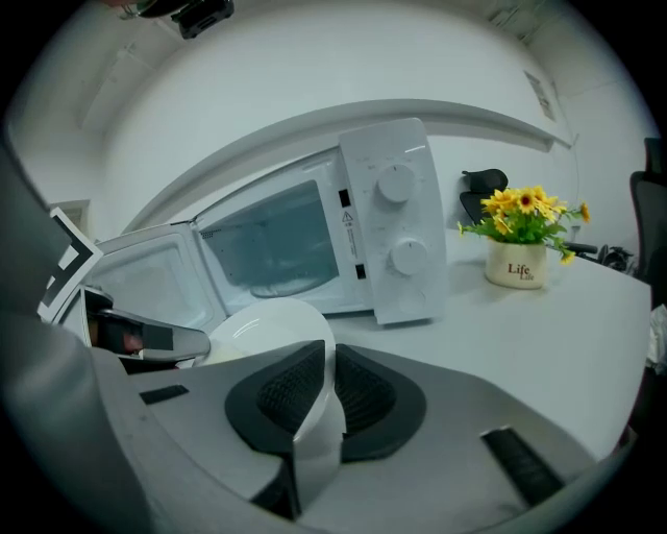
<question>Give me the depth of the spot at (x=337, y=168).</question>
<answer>About 18.3 cm</answer>
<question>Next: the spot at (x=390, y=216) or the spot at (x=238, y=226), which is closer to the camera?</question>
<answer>The spot at (x=390, y=216)</answer>
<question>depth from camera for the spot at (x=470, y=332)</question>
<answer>About 15.5 cm</answer>
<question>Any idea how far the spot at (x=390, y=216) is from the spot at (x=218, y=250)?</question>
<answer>About 36.6 cm</answer>
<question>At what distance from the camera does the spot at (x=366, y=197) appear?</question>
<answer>About 15.9 cm</answer>
